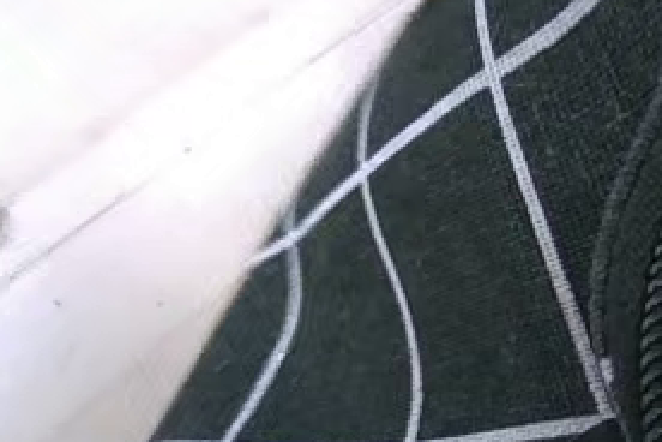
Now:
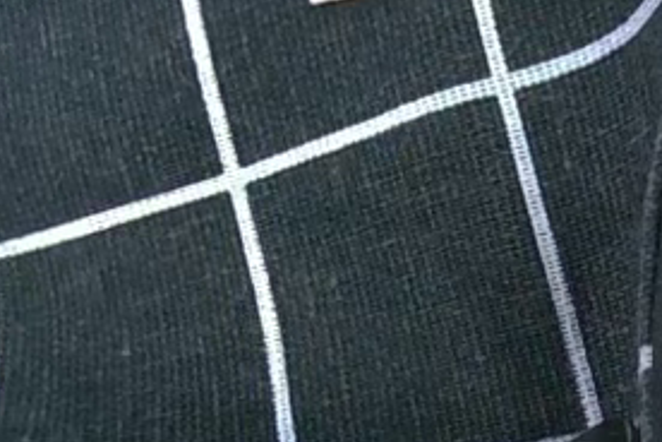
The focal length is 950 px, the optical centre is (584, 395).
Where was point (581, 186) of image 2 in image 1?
moved
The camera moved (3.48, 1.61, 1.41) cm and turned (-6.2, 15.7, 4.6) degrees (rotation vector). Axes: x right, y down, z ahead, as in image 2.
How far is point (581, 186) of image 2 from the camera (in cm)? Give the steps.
Same point in image 1: it moved, so can't triangulate
Estimated depth: about 11.8 cm
